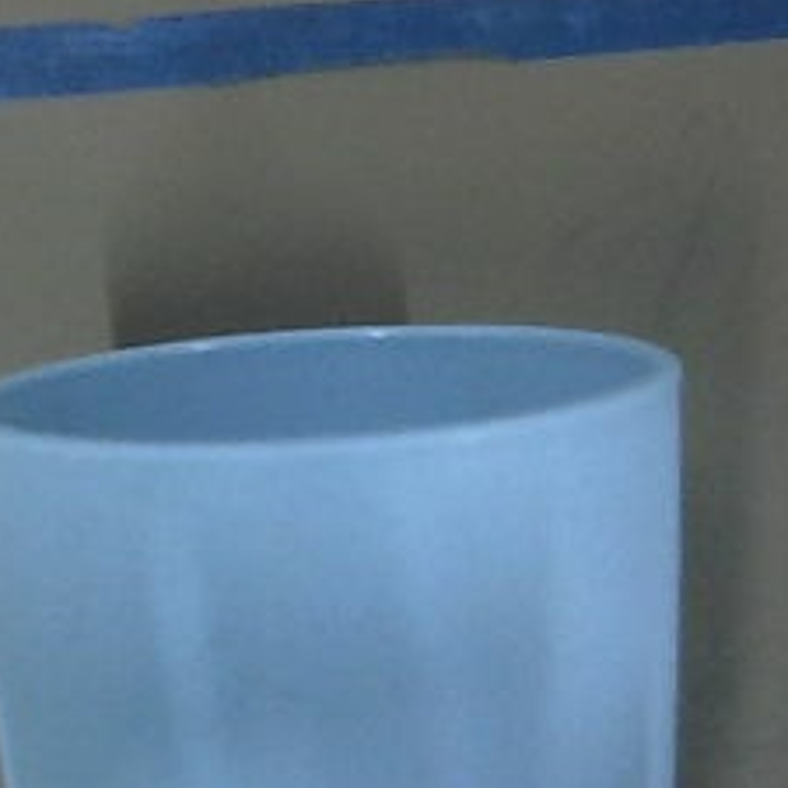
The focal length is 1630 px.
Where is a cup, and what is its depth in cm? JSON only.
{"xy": [323, 590], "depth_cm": 14.3}
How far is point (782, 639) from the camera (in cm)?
22.3
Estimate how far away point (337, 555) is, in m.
0.142
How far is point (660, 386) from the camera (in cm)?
16.0
